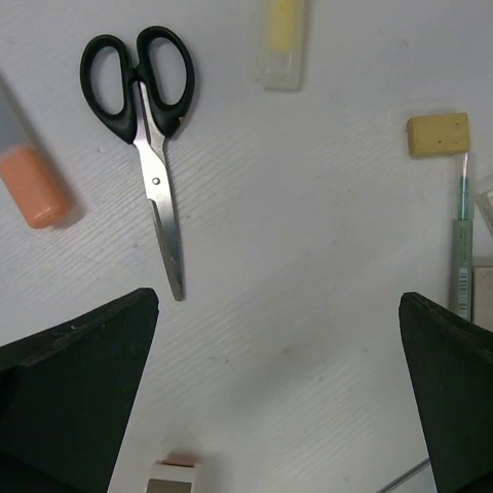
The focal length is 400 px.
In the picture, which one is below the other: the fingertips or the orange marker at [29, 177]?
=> The fingertips.
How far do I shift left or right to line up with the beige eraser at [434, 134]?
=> Right: 3.4 inches.
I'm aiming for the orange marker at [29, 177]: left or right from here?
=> Left.
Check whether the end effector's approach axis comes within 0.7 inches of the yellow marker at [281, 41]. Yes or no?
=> No.
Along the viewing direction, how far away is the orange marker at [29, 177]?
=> 8.6 inches.
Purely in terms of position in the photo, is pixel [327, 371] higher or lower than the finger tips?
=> Lower.
